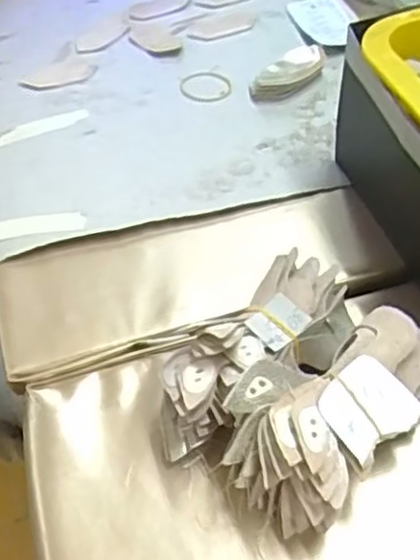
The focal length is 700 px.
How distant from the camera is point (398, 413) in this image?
0.38 metres

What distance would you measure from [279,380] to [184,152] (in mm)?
256

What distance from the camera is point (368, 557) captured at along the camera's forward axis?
0.39 meters

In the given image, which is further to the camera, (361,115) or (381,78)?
(361,115)

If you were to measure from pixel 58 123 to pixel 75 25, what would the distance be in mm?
148

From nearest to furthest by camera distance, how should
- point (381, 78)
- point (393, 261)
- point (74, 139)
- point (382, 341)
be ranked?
point (382, 341)
point (381, 78)
point (393, 261)
point (74, 139)

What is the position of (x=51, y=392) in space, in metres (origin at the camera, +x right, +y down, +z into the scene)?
(-0.102, 0.073, 0.450)

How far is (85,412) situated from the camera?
0.44 metres

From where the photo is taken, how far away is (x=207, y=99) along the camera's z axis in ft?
2.05

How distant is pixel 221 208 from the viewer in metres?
0.53

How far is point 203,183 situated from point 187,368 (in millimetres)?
194

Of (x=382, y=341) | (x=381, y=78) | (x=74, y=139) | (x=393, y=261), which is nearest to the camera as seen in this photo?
(x=382, y=341)

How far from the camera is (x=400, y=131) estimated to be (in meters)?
0.43

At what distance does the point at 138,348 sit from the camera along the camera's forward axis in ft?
1.52

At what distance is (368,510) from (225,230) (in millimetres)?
227

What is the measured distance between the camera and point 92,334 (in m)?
0.46

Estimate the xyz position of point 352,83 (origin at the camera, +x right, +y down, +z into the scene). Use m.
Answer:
(0.099, -0.134, 0.496)

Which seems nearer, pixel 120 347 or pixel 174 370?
pixel 174 370

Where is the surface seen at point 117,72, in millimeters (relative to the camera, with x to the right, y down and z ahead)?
(-83, -186, 657)

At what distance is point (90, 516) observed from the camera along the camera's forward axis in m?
0.39

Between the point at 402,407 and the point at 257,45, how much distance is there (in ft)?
1.33

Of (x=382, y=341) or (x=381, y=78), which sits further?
(x=381, y=78)

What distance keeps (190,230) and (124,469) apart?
19.2cm
